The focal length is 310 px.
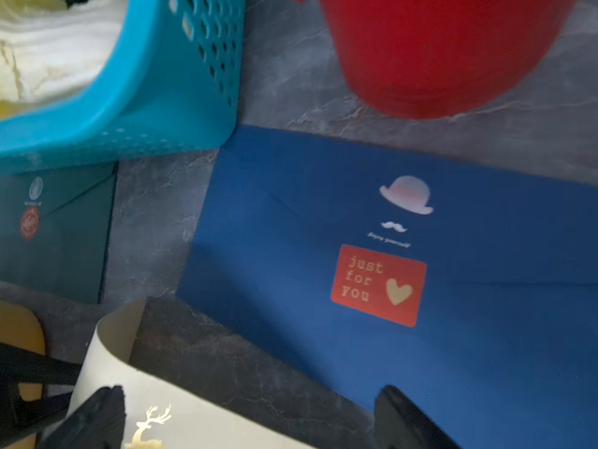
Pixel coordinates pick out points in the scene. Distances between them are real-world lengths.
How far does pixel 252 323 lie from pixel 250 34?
6.56 inches

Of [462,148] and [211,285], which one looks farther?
[211,285]

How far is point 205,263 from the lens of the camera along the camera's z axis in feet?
0.598

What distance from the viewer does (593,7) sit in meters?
0.142

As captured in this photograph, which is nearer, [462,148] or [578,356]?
[578,356]

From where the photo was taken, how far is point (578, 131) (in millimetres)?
137

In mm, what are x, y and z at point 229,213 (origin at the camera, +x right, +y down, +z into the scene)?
(-43, -6, 181)

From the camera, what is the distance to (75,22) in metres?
0.134

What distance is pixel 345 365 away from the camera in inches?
5.89

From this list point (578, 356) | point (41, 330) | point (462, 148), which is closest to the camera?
point (578, 356)

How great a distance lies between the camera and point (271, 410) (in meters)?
0.159

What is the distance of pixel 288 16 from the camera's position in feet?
0.614

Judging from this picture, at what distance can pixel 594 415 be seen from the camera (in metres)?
0.124

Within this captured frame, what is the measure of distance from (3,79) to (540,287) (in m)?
0.272

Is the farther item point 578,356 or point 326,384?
point 326,384

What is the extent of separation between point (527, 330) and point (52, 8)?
0.990ft

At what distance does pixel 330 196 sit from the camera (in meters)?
0.163

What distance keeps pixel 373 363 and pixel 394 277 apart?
0.037m

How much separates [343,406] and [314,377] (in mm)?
17

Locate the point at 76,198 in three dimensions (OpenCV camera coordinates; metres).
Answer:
(-0.187, -0.021, 0.231)

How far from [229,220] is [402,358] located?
110mm

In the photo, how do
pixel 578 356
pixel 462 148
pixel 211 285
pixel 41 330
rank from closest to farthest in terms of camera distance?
pixel 578 356
pixel 462 148
pixel 211 285
pixel 41 330

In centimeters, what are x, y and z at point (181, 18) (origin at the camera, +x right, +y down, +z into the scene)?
(-4.4, -7.1, 10.8)
